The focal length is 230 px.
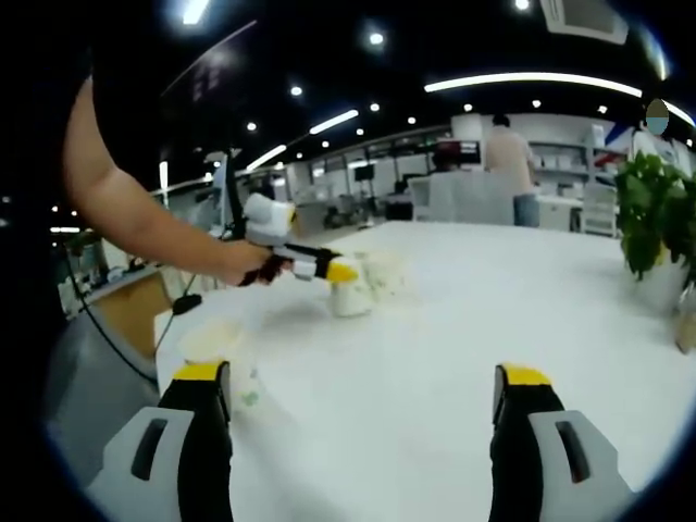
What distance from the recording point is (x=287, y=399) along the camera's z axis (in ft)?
0.728

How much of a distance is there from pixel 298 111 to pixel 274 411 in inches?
188.22

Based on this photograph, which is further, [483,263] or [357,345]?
[483,263]

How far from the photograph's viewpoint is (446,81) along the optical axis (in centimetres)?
242.9

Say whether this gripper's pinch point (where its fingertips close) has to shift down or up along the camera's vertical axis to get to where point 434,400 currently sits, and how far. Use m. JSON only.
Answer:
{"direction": "down", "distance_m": 0.085}

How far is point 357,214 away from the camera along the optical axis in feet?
19.291

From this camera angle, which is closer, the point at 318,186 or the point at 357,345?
the point at 357,345

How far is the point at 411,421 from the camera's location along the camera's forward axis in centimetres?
17.9

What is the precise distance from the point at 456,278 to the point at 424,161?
18.121 feet

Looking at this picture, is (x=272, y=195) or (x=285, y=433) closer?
(x=285, y=433)

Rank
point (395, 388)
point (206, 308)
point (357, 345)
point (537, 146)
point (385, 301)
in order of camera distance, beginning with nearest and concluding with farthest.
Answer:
point (395, 388)
point (357, 345)
point (385, 301)
point (206, 308)
point (537, 146)

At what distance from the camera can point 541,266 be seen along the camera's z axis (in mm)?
441

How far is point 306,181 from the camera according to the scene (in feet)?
18.065

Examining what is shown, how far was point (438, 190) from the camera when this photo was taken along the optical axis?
3.614ft

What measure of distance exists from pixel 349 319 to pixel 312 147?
590.8 centimetres

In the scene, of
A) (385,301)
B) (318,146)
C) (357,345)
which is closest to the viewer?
(357,345)

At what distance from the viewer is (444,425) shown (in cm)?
16.6

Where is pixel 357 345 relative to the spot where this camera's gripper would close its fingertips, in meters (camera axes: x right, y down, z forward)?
(-0.013, 0.058, 0.182)

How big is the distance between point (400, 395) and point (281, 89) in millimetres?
4047

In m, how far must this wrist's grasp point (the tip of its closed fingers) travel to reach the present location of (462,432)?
0.130

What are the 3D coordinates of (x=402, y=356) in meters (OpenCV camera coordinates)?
(0.056, 0.117, 0.275)

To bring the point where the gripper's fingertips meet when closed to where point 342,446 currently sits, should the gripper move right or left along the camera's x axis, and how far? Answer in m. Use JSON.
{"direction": "left", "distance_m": 0.027}

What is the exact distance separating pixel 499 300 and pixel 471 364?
6.82 inches

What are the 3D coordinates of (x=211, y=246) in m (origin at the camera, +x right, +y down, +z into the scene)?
(-0.218, -0.026, 0.291)

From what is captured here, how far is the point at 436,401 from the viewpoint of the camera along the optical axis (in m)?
0.196

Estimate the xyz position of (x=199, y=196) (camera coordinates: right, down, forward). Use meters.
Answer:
(-4.357, -1.860, 5.021)

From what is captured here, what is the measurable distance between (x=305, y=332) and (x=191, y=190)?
6.666 meters
